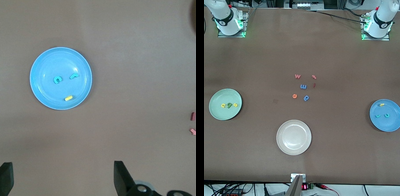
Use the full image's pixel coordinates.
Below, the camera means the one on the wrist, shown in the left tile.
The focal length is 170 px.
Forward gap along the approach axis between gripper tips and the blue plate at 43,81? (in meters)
0.402m
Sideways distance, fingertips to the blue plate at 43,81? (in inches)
3.7in left
